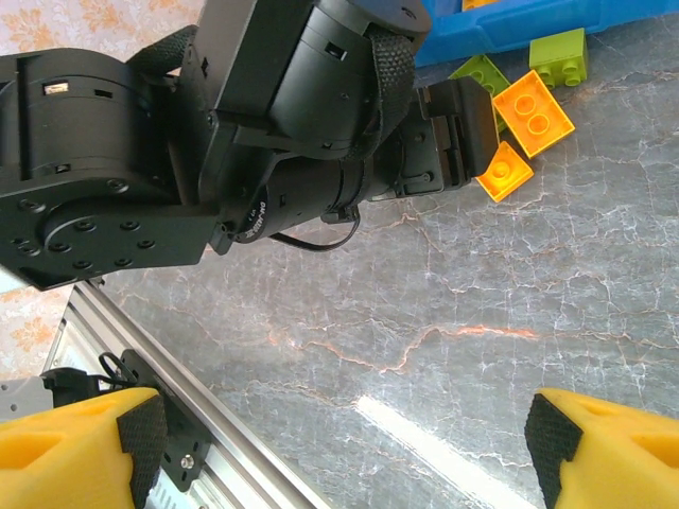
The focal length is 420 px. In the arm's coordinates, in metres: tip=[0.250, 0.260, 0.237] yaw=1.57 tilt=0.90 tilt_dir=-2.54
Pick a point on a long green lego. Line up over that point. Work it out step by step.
Long green lego: at (557, 55)
Spot straight below the gripper: (544, 372)
Offset right in the picture ≈ 0.037 m
Offset up in the picture ≈ 0.200 m
Picture right, in the arm's axes = (cos(yaw), sin(yaw)) = (cos(1.57), sin(1.57)) = (0.001, 1.000)
Picture up, in the arm's axes = (-sin(yaw), cos(yaw)) = (-1.000, 0.001)
Move = offset right × picture right + offset up × picture up = 0.037 × (0.001, 1.000) + 0.200 × (-1.000, 0.001) = (-0.200, 0.037) m
Target = tip + move = (0.250, 0.260) + (-0.200, 0.037) = (0.050, 0.297) m
Distance to move = √((-0.200)² + 0.037²) = 0.203 m
Lined up to begin with (within 0.02 m)? 0.203 ≥ 0.02, so no
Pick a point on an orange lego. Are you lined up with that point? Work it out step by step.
Orange lego: at (532, 111)
Spot straight below the gripper: (544, 372)
Offset right in the picture ≈ 0.017 m (measured in the arm's xy plane; from this camera angle, the point appears left of the landing spot)
Offset up in the picture ≈ 0.168 m
Picture right, in the arm's axes = (cos(yaw), sin(yaw)) = (cos(1.57), sin(1.57)) = (0.001, 1.000)
Picture up, in the arm's axes = (-sin(yaw), cos(yaw)) = (-1.000, 0.001)
Move = offset right × picture right + offset up × picture up = 0.017 × (0.001, 1.000) + 0.168 × (-1.000, 0.001) = (-0.168, 0.017) m
Target = tip + move = (0.250, 0.260) + (-0.168, 0.017) = (0.082, 0.277) m
Distance to move = √((-0.168)² + 0.017²) = 0.169 m
Lined up (within 0.02 m)? 0.169 ≥ 0.02, so no
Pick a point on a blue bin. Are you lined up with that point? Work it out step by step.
Blue bin: at (505, 25)
Spot straight below the gripper: (544, 372)
Offset right in the picture ≈ 0.011 m (measured in the arm's xy plane; from this camera angle, the point appears left of the landing spot)
Offset up in the picture ≈ 0.225 m
Picture right, in the arm's axes = (cos(yaw), sin(yaw)) = (cos(1.57), sin(1.57)) = (0.001, 1.000)
Picture up, in the arm's axes = (-sin(yaw), cos(yaw)) = (-1.000, 0.001)
Move = offset right × picture right + offset up × picture up = 0.011 × (0.001, 1.000) + 0.225 × (-1.000, 0.001) = (-0.225, 0.011) m
Target = tip + move = (0.250, 0.260) + (-0.225, 0.011) = (0.025, 0.271) m
Distance to move = √((-0.225)² + 0.011²) = 0.225 m
Lined up (within 0.02 m)? 0.225 ≥ 0.02, so no
